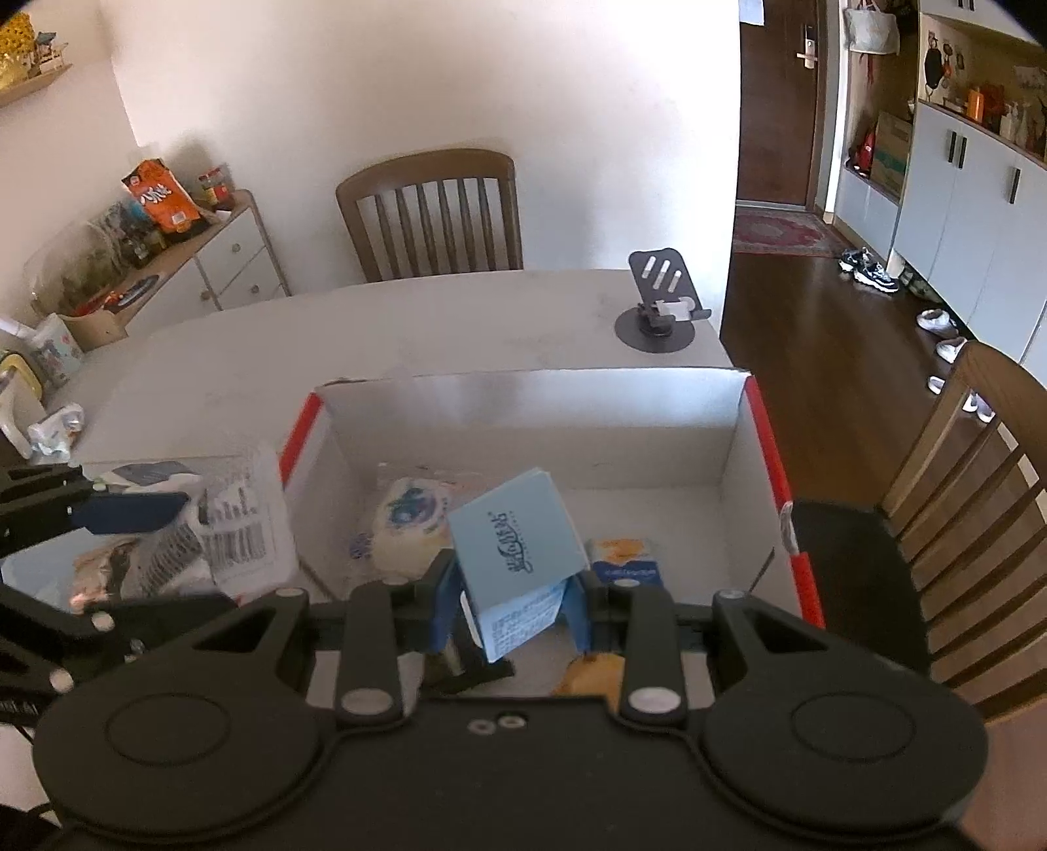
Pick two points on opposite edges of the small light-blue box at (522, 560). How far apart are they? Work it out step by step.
Physical span ≈ 3.0 cm
Opposite edges: (466, 586), (577, 536)
Apparent span = √((577 - 466)² + (586 - 536)²) = 122 px
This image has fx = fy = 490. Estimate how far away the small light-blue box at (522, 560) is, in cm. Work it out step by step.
Depth = focal length · physical span / apparent span = 490 · 3.0 / 122 = 12.0 cm
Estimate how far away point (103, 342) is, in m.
0.705
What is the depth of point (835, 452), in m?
1.238
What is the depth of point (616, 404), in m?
0.291
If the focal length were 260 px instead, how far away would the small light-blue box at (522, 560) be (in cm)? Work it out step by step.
Depth = focal length · physical span / apparent span = 260 · 3.0 / 122 = 6.4 cm
